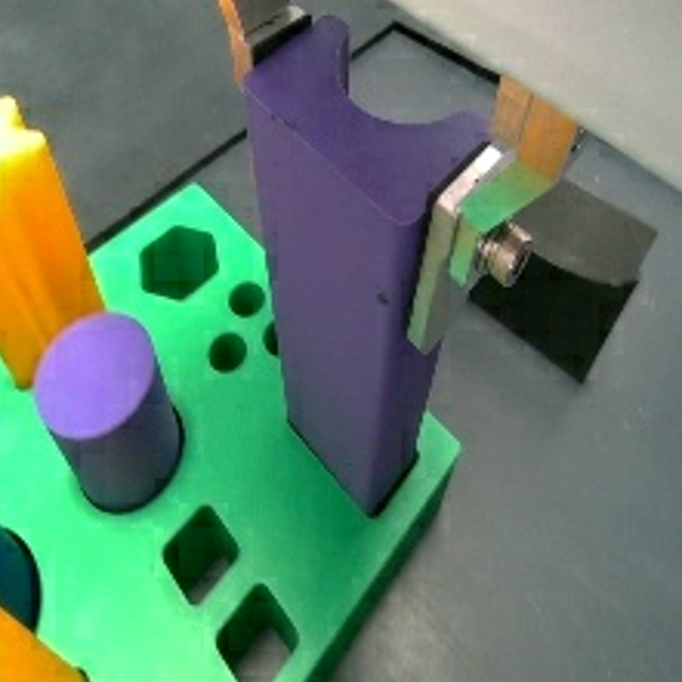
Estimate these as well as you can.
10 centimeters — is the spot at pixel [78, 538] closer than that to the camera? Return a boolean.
false
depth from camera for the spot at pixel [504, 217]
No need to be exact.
about 10 centimeters
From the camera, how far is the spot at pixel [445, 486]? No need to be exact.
about 27 centimeters
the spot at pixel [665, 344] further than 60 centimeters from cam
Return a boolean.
false
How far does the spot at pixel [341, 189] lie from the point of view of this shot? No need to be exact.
about 12 centimeters
